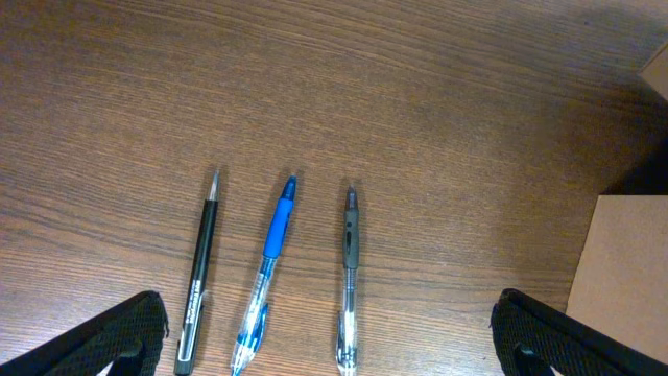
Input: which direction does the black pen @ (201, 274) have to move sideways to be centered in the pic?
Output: Right
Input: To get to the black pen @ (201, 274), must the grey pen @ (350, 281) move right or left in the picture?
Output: Left
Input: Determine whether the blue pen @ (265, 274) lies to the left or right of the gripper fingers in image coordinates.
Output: Left
